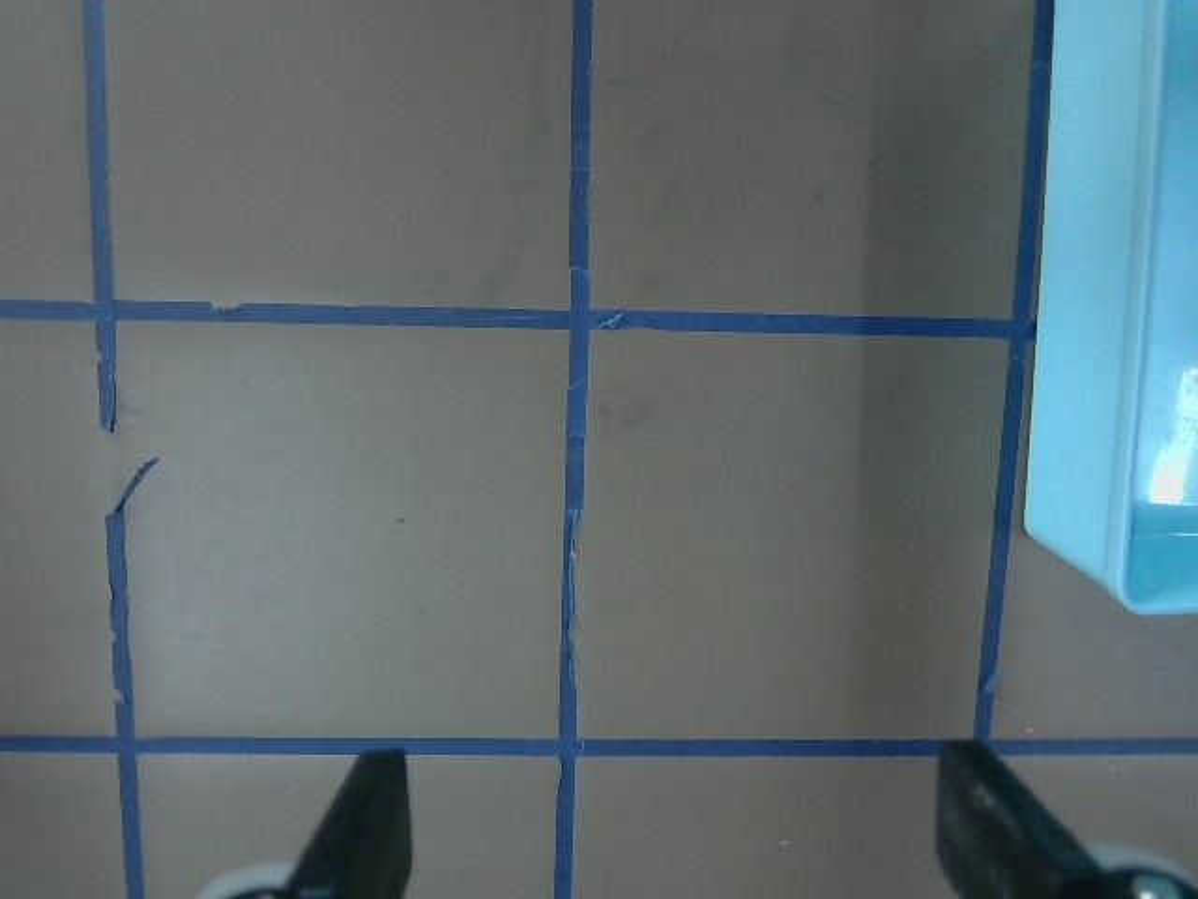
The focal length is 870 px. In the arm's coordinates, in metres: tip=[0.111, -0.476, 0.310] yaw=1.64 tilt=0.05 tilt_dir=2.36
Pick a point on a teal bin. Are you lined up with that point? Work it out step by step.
Teal bin: at (1112, 459)
Spot straight below the gripper: (604, 511)
Offset right in the image ≈ 0.233 m
Offset up in the image ≈ 0.029 m
Image right, in the arm's axes = (cos(yaw), sin(yaw)) = (cos(1.64), sin(1.64)) = (-0.069, 0.998)
Image up, in the arm's axes = (-sin(yaw), cos(yaw)) = (-0.998, -0.069)
Move = offset right * image right + offset up * image up = 0.233 * (-0.069, 0.998) + 0.029 * (-0.998, -0.069) = (-0.045, 0.231) m
New position = tip + move = (0.111, -0.476) + (-0.045, 0.231) = (0.066, -0.245) m
Distance to move = sqrt((-0.045)^2 + 0.231^2) = 0.235 m
Lined up (within 0.02 m)? 0.235 >= 0.02, so no
